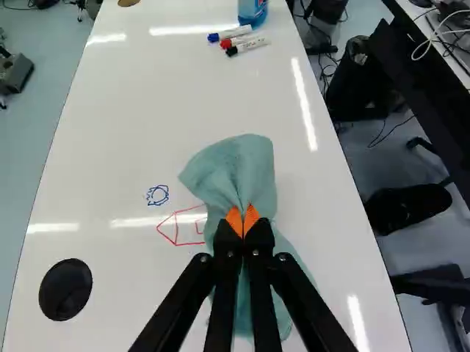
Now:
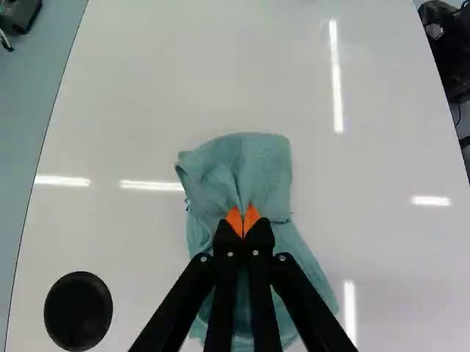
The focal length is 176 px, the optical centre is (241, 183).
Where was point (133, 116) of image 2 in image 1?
[110, 147]
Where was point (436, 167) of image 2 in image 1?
[323, 157]
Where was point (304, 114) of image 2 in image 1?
[229, 133]
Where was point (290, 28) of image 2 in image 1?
[219, 80]
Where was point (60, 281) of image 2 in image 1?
[53, 268]
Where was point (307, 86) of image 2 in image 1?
[231, 115]
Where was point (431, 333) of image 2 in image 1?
[332, 275]
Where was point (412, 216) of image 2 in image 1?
[307, 192]
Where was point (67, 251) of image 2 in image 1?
[58, 245]
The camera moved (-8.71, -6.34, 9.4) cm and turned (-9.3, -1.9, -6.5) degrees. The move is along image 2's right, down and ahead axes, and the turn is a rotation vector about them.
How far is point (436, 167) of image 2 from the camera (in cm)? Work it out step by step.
Match in image 1: (323, 157)
Lens distortion: too large to triangulate
Estimated depth ≈ 23.2 cm
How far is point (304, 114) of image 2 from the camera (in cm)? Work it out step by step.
Match in image 1: (229, 133)
Lens distortion: small
With the camera's turn undone = (229, 133) rotated by (9.3, 1.9, 6.5) degrees = (242, 100)
Disparity in x = 242 − 304 = -62 px
Pixels from centre = 242 − 241 = 1 px
Depth = (focal length × move right − pixels from centre × move ahead) / disparity = (176 × (-8.71) − 1 × 9.4) / (-62) = (-1532.96 − 9.4) / (-62) = -1542.36 / (-62) = 24.9 cm
